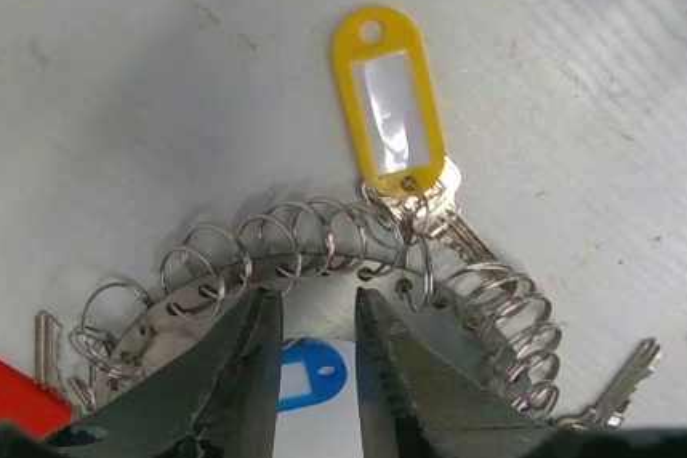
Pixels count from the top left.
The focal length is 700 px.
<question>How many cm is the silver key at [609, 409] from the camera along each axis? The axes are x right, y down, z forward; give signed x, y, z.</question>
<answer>(8.7, 5.8, 21.0)</answer>
